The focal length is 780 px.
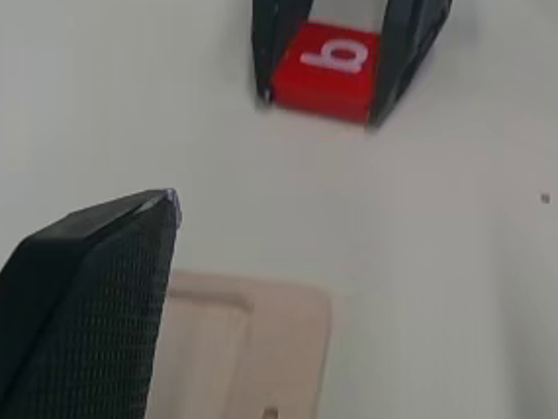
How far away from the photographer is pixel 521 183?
0.692 feet

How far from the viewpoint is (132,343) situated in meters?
0.09

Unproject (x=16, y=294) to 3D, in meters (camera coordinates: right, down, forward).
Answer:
(-0.023, 0.007, 0.072)

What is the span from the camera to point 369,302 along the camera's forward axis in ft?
0.61

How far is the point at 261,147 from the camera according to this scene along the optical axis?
8.83 inches

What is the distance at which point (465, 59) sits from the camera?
0.25m

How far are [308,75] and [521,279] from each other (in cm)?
8.6

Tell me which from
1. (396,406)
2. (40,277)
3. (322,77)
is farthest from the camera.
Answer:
(322,77)

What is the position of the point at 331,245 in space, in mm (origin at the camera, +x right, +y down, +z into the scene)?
(14, 9, 199)

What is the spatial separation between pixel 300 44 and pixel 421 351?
10.5 cm

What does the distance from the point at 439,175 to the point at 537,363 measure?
62 millimetres

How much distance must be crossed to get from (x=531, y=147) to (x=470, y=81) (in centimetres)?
3.3

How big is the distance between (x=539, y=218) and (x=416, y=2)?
0.07 metres

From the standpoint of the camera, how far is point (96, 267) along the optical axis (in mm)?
79

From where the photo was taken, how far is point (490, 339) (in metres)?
0.18

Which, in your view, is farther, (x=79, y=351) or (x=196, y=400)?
(x=196, y=400)

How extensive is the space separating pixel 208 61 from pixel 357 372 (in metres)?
0.12

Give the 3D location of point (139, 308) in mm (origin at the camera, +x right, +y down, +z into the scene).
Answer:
(-16, 11, 92)

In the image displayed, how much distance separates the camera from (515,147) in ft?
0.72

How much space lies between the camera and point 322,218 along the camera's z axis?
205 mm

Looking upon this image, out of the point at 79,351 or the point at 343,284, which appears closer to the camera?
the point at 79,351

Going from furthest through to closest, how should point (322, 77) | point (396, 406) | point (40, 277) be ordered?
point (322, 77), point (396, 406), point (40, 277)
